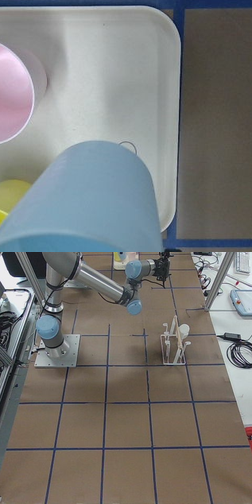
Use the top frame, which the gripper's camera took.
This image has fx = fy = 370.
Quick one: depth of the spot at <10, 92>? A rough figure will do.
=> About 0.34 meters.
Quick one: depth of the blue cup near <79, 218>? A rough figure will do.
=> About 0.12 meters.
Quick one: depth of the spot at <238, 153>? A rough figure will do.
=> About 0.36 meters.
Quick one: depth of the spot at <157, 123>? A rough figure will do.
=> About 0.35 meters.
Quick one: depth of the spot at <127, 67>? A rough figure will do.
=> About 0.34 meters.
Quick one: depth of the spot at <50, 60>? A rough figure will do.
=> About 0.34 meters.
